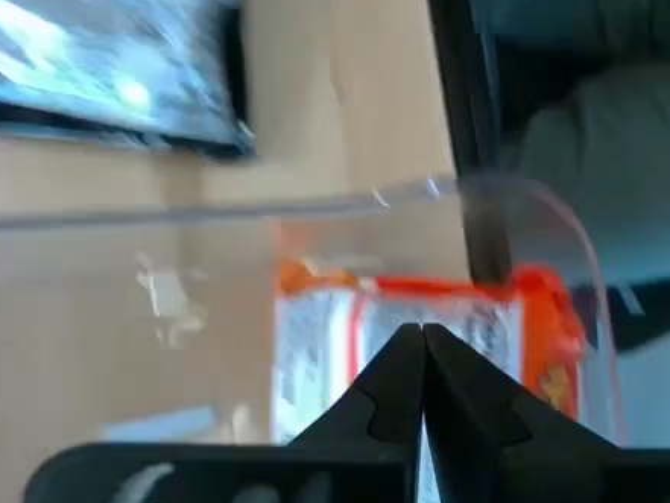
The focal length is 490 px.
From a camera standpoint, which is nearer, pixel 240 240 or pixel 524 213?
pixel 240 240

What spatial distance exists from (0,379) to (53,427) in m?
0.025

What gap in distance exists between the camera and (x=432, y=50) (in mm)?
231

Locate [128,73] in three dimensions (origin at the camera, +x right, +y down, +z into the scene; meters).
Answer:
(-0.072, -0.062, 0.180)

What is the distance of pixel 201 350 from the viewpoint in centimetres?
20.1

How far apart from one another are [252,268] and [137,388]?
0.063m

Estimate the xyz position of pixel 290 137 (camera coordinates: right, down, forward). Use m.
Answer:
(-0.018, -0.049, 0.214)

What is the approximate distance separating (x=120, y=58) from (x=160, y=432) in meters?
0.138

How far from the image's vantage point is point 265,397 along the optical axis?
205 millimetres

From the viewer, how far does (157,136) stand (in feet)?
0.629

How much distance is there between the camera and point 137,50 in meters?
0.179

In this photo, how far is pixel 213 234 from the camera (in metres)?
0.205

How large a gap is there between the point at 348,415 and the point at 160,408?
154mm

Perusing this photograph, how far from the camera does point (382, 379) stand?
7.6 centimetres

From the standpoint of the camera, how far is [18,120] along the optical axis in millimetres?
182

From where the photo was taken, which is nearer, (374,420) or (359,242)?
(374,420)

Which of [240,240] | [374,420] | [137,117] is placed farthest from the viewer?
[240,240]
